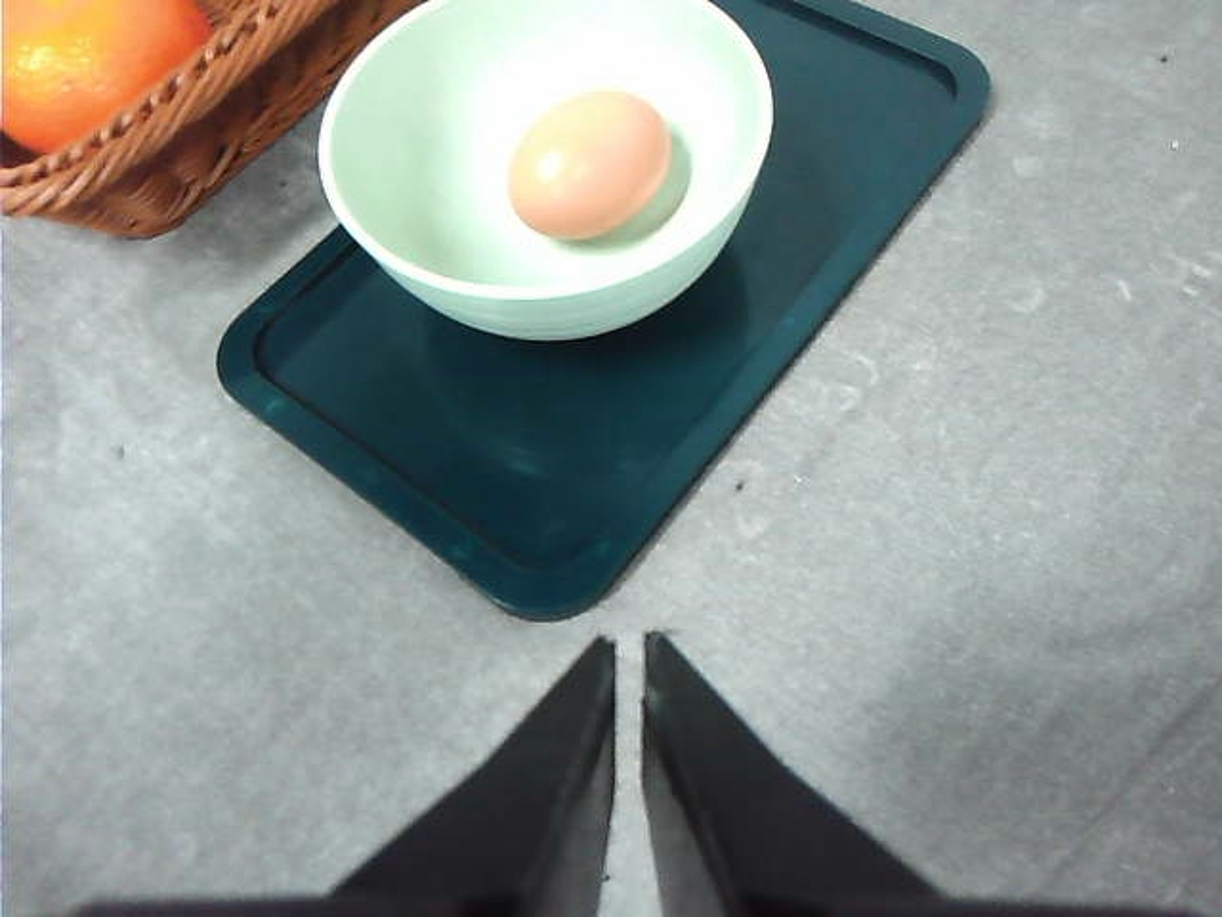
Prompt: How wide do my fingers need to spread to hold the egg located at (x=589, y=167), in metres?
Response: about 0.056 metres

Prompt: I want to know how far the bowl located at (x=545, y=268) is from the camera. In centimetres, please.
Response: about 29.9 centimetres

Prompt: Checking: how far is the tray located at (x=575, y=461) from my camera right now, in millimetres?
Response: about 272 millimetres

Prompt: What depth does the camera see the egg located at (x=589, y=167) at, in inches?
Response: about 10.7 inches

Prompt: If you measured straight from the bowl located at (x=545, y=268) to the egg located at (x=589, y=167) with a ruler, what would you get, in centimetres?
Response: about 4.1 centimetres

